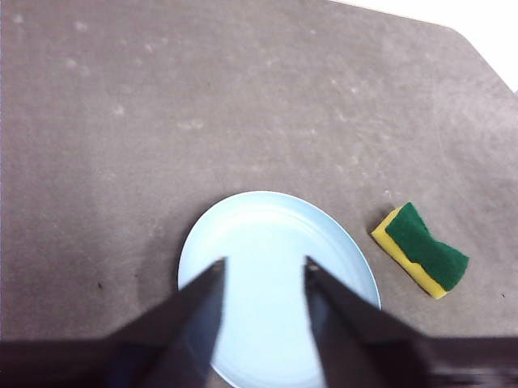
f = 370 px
- I'm trying to figure out the layout here. Is the plate near (265, 230) on the left or the right of the sponge in the photo?
= left
- Is 10 cm forward too far, in the sense that the gripper's fingertips would go past the sponge?
= No.
